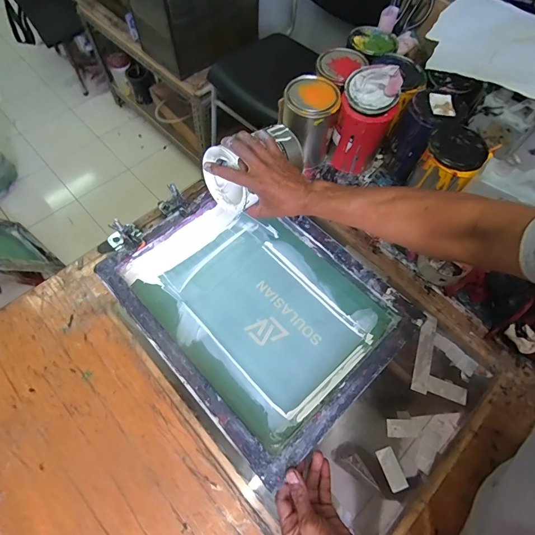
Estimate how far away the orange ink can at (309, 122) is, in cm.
70.3
